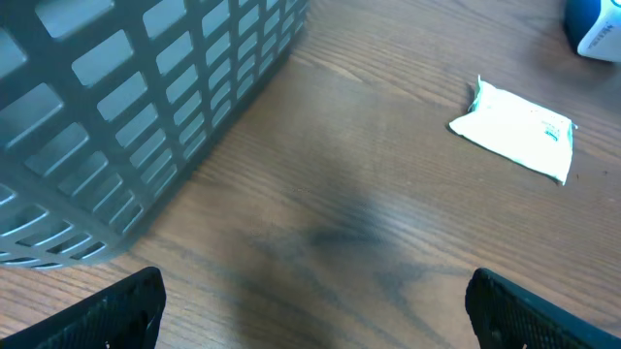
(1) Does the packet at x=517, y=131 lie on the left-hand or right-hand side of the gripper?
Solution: right
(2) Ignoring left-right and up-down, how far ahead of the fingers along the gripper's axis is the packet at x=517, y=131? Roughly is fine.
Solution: approx. 10 inches
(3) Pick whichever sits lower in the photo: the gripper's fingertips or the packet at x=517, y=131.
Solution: the gripper's fingertips
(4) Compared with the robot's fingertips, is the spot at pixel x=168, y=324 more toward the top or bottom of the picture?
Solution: bottom
